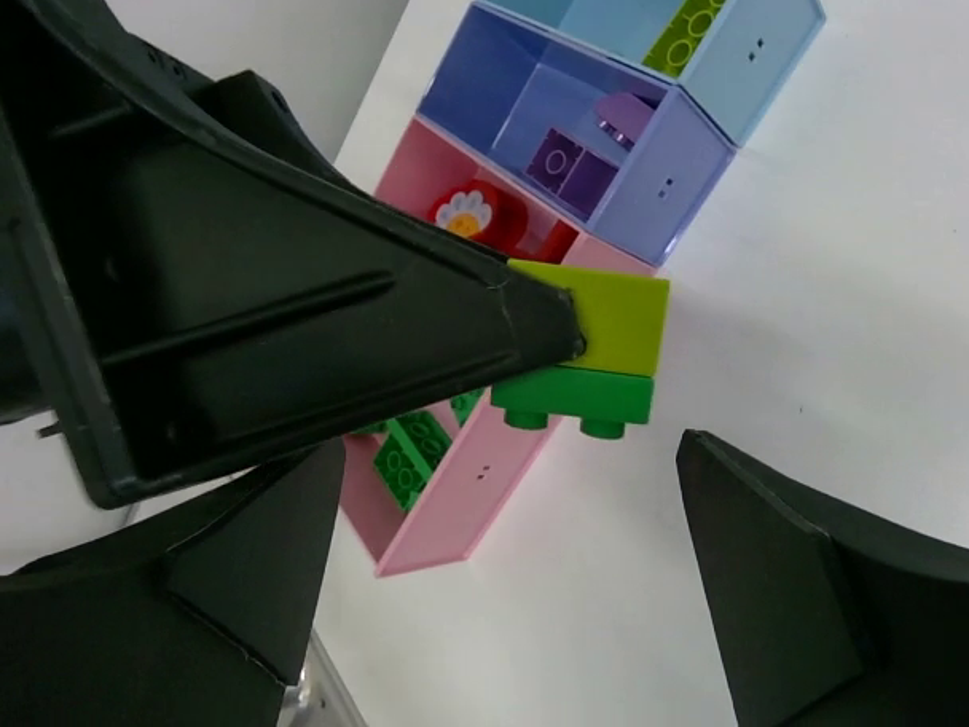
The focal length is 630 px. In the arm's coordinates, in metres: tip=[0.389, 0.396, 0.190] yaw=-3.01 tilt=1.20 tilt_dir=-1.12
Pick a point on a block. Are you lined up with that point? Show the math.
Block: at (608, 400)
Going straight down, the gripper lands at: (509, 443)
Offset right in the image ≈ 0.033 m
Offset up in the image ≈ 0.006 m
Image right, in the arm's axes = (cos(yaw), sin(yaw)) = (cos(-3.01), sin(-3.01)) = (-0.991, -0.131)
Image up, in the arm's axes = (-sin(yaw), cos(yaw)) = (0.131, -0.991)
Move = offset right × image right + offset up × image up = 0.033 × (-0.991, -0.131) + 0.006 × (0.131, -0.991) = (-0.032, -0.010) m
Target = tip + move = (0.389, 0.396) + (-0.032, -0.010) = (0.357, 0.386) m
Distance to move = √((-0.032)² + (-0.010)²) = 0.034 m
Lined up (within 0.02 m)? 0.034 ≥ 0.02, so no
